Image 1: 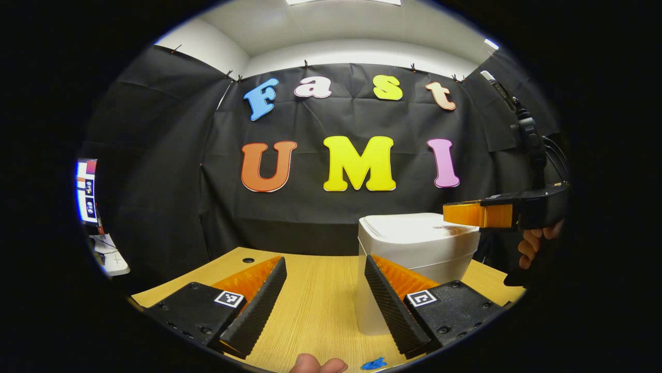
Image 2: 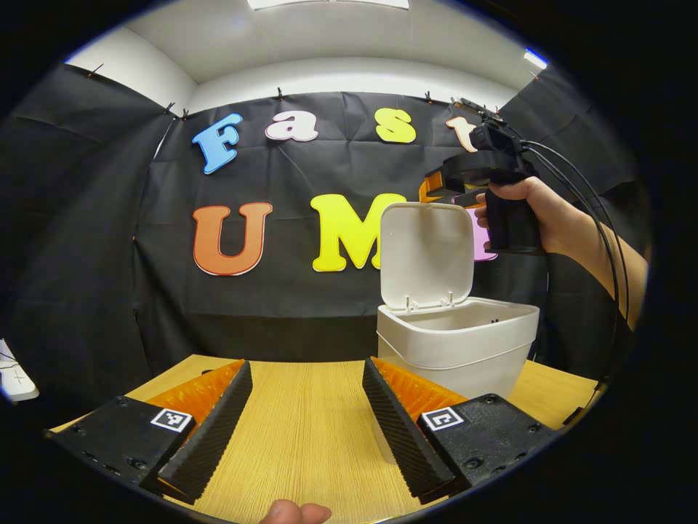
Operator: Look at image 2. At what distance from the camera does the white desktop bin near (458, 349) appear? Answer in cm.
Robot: About 19.2 centimeters.
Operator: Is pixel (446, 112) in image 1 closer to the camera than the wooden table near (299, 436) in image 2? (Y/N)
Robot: N.
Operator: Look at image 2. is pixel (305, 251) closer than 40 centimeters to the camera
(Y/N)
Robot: N.
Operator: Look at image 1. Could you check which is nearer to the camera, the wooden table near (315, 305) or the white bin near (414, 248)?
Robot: The white bin.
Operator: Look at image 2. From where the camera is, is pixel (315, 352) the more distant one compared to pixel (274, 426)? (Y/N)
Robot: Y.
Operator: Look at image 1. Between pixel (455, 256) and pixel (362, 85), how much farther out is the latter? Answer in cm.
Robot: About 64.2 centimeters.
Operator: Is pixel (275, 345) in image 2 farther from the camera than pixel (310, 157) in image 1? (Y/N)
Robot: N.
